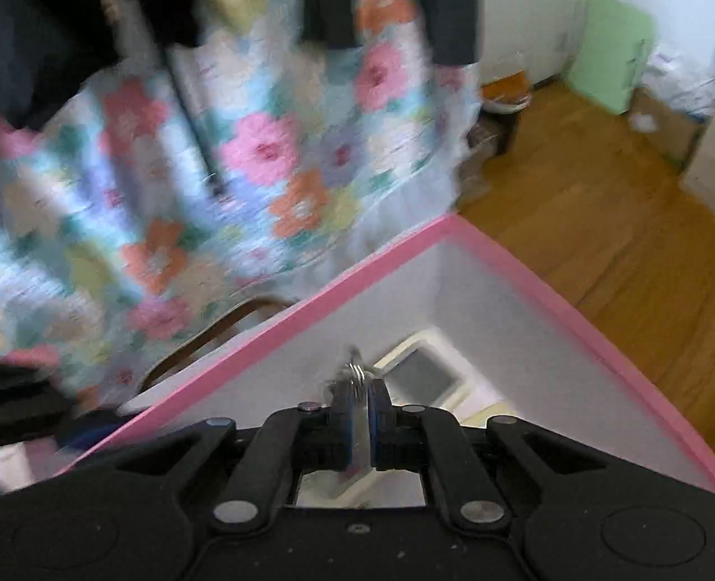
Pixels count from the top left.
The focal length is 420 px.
**How far away from the viewer does the spot at (300, 259) sit?
[A] 589 cm
[B] 102 cm
[C] 329 cm
[D] 183 cm**
B

**Which has the larger depth value, the spot at (535, 214) or the spot at (8, 201)?
[A] the spot at (8, 201)
[B] the spot at (535, 214)**
B

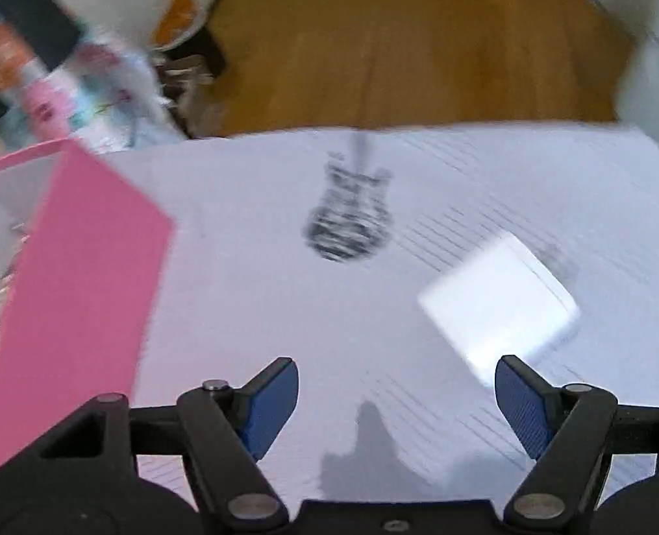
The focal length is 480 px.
**How far away from the viewer does the spot at (397, 89) sit?
[A] 132 cm
[B] 42 cm
[C] 232 cm
[D] 75 cm**
A

**Which has the larger depth value, the spot at (347, 445) or the spot at (237, 374)?
[A] the spot at (237, 374)
[B] the spot at (347, 445)**
A

